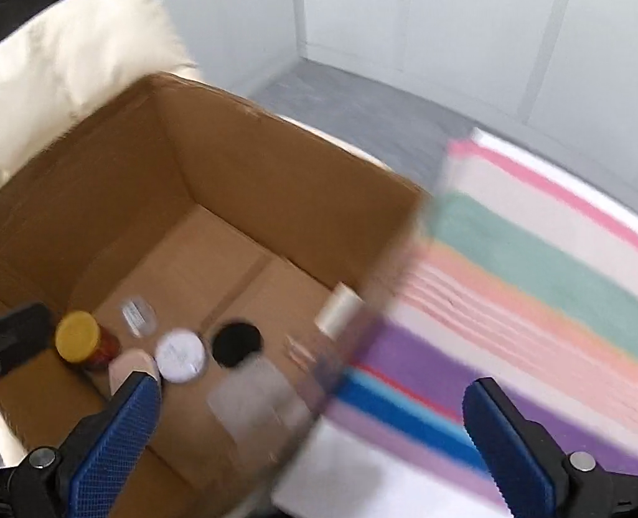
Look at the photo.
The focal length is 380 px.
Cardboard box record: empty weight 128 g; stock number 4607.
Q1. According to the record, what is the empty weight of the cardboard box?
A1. 128 g

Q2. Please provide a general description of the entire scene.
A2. An open brown cardboard box holds several small items, including a yellow-lidded container and round white and black objects. To its right lies a multicoloured striped cloth, and a cream-coloured cushion-like object is visible at the upper left. Two dark gripper fingers with blue pads extend into the view from the bottom, and pale panels stand in the background.

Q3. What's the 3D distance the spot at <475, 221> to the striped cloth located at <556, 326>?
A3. 0.156 m.

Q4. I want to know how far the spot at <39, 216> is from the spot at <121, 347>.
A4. 0.179 m.

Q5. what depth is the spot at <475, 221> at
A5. 0.428 m.

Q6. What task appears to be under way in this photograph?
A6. Possibly picking or placing items in a box

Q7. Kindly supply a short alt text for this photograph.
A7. Gripper fingers in front of an open cardboard box of small items beside a striped cloth.

